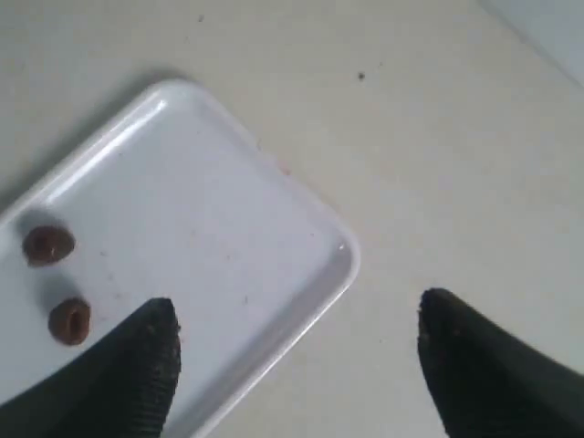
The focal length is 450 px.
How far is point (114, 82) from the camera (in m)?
0.314
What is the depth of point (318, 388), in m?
0.306
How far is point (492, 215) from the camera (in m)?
0.329
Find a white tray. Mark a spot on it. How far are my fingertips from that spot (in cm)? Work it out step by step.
Where the fingertips would meet: pixel (296, 327), depth ≈ 12.0 cm
White tray: pixel (177, 212), depth ≈ 30.7 cm
Ahead = object depth - fingertip depth = 30.7 - 12.0 = 18.7 cm
Right of the fingertips ≈ -7.8 cm
Down from the fingertips ≈ -2.6 cm
Distance = √(ahead² + right² + down²) = √(18.7² + (-7.8)² + (-2.6)²) = 20.4 cm
